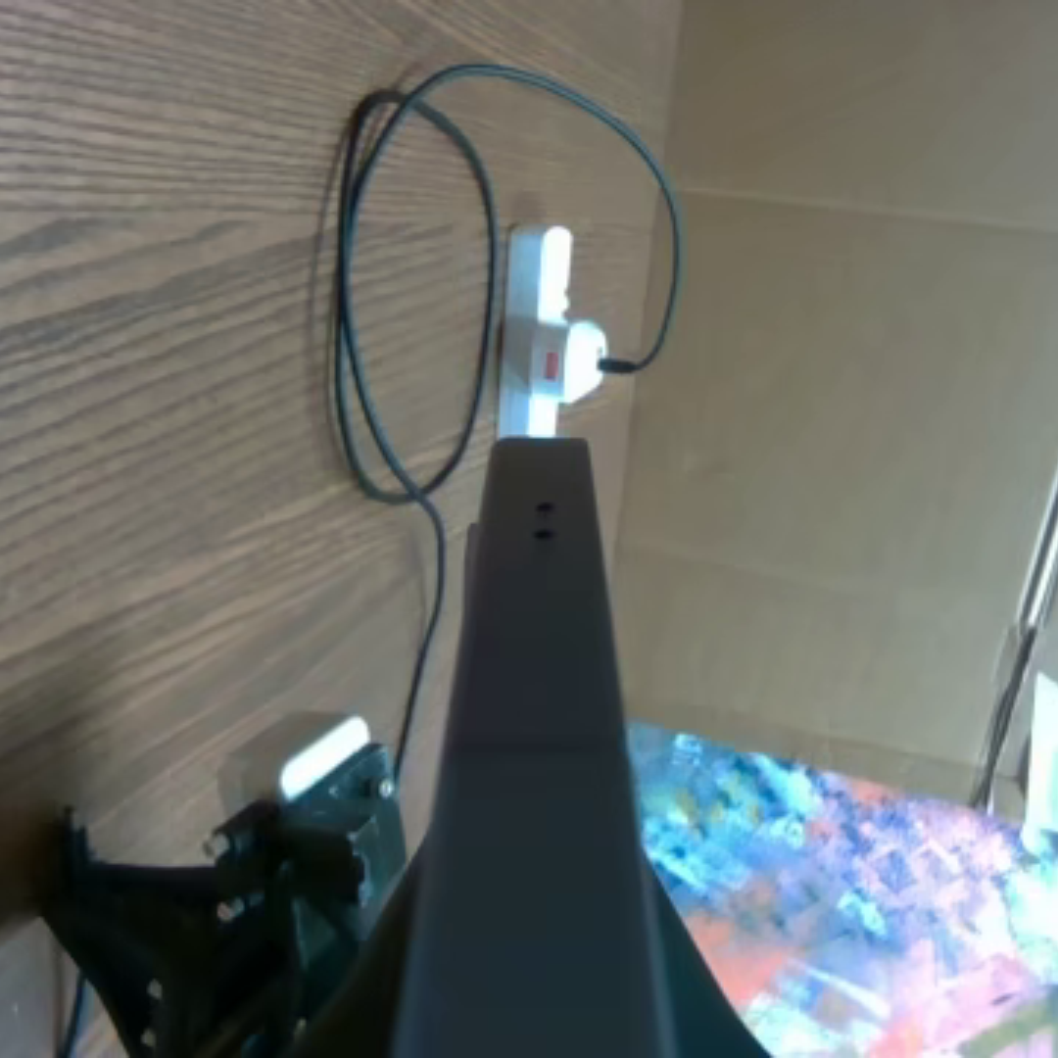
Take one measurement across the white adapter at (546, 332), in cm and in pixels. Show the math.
Real size ~ 6.4 cm
Edges: (502, 330), (602, 336)
Apparent size = sqrt((602 - 502)**2 + (336 - 330)**2) = 100 px
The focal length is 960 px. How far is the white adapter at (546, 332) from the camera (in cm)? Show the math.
Depth = focal length * real size / apparent size = 960 * 6.4 / 100 = 61.4 cm
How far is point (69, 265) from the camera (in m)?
0.279
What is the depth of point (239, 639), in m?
0.399
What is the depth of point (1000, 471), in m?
0.919
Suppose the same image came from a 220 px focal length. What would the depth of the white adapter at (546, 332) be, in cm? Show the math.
Depth = focal length * real size / apparent size = 220 * 6.4 / 100 = 14.1 cm
